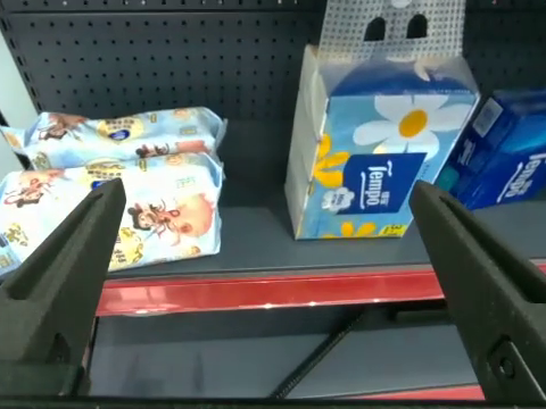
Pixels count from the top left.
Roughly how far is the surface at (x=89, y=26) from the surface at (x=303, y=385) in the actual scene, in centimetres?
My estimate is 70.9 centimetres.
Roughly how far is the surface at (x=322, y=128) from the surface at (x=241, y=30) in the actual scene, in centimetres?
My estimate is 25.7 centimetres.
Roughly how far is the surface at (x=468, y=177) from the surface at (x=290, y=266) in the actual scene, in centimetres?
My estimate is 24.7 centimetres.
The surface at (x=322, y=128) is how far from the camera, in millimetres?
About 345 millimetres from the camera.
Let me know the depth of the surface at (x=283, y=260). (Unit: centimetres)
The depth is 44.6 centimetres.
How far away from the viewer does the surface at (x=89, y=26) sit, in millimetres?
The camera is 482 millimetres from the surface at (x=89, y=26).
